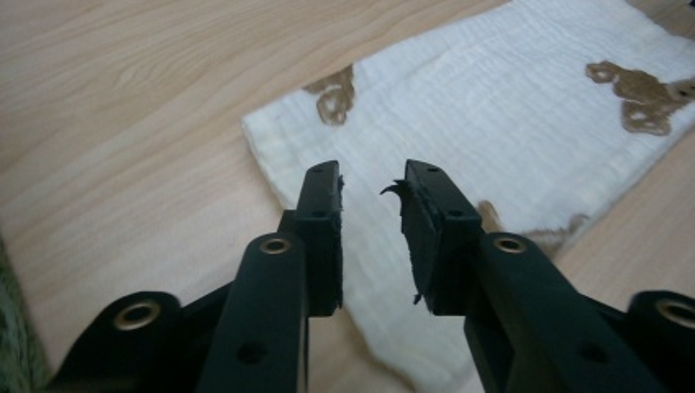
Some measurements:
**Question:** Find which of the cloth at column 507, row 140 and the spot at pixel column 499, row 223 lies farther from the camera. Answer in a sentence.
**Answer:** Of the cloth at column 507, row 140 and the spot at pixel column 499, row 223, the one sitting further away is the cloth at column 507, row 140.

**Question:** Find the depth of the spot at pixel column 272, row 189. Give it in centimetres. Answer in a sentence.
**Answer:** The camera sees the spot at pixel column 272, row 189 at a depth of 17.0 centimetres.

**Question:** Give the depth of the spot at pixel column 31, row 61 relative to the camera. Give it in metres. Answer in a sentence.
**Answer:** The camera is separated from the spot at pixel column 31, row 61 by 0.203 metres.

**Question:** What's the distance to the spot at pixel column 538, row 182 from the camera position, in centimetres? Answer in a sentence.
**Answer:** Measured from the camera, the spot at pixel column 538, row 182 is 18.3 centimetres away.

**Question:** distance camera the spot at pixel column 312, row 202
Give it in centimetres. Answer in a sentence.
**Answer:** The camera is separated from the spot at pixel column 312, row 202 by 8.7 centimetres.

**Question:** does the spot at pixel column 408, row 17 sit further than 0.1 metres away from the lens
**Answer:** yes

